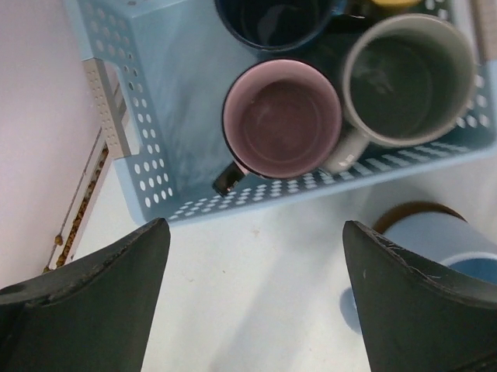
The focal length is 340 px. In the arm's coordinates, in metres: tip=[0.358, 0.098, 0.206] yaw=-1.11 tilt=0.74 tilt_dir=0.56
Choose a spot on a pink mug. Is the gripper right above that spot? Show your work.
Pink mug: at (282, 120)
Spot straight below the gripper: (272, 187)
Error right in the image ≈ 0.006 m
Error up in the image ≈ 0.059 m
Image right, in the arm's axes = (cos(yaw), sin(yaw)) = (cos(-1.11), sin(-1.11)) = (0.445, -0.896)
Image up, in the arm's axes = (-sin(yaw), cos(yaw)) = (0.896, 0.445)
Move = error right * image right + error up * image up = 0.006 * (0.445, -0.896) + 0.059 * (0.896, 0.445) = (0.056, 0.021) m
Target = tip + move = (0.358, 0.098) + (0.056, 0.021) = (0.414, 0.119) m
Distance to move = sqrt(0.056^2 + 0.021^2) = 0.060 m
Lined up (within 0.02 m)? 0.060 >= 0.02, so no
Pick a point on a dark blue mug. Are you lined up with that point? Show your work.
Dark blue mug: at (276, 25)
Spot straight below the gripper: (272, 187)
Error right in the image ≈ 0.000 m
Error up in the image ≈ 0.147 m
Image right, in the arm's axes = (cos(yaw), sin(yaw)) = (cos(-1.11), sin(-1.11)) = (0.445, -0.896)
Image up, in the arm's axes = (-sin(yaw), cos(yaw)) = (0.896, 0.445)
Move = error right * image right + error up * image up = 0.000 * (0.445, -0.896) + 0.147 * (0.896, 0.445) = (0.132, 0.065) m
Target = tip + move = (0.358, 0.098) + (0.132, 0.065) = (0.490, 0.163) m
Distance to move = sqrt(0.132^2 + 0.065^2) = 0.147 m
Lined up (within 0.02 m)? 0.147 >= 0.02, so no
